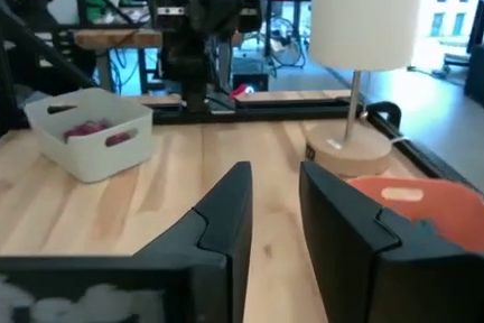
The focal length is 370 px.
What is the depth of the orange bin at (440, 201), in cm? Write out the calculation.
Physical span ≈ 5.2 cm
Edge pixels: (432, 223), (453, 183)
Span in pixels = √((453 - 432)² + (223 - 183)²) = 45 px
Distance = focal length · physical span / span in pixels = 370 · 5.2 / 45 = 42.8 cm
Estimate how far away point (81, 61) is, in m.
1.78
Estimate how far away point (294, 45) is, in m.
4.26
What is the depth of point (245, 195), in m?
0.08
